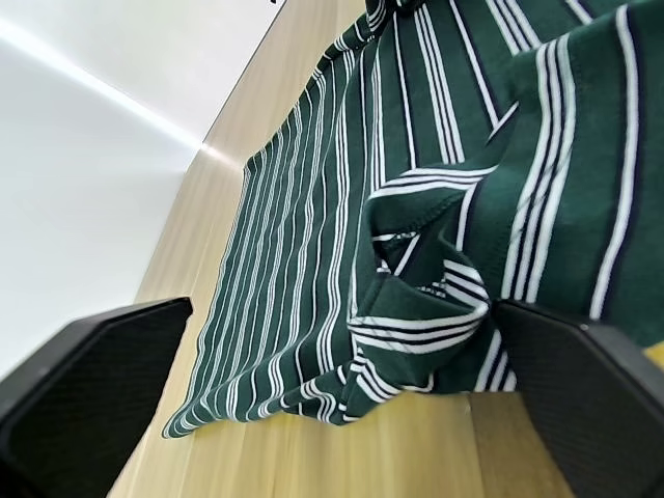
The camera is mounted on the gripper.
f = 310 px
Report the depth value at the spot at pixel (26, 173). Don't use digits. six hundred twenty millimetres
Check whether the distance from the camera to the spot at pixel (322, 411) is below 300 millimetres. yes
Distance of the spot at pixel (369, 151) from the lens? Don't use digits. one hundred ninety-seven millimetres
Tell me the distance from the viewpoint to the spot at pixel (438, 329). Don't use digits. seventy-four millimetres
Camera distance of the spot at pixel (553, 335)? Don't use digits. sixty-four millimetres
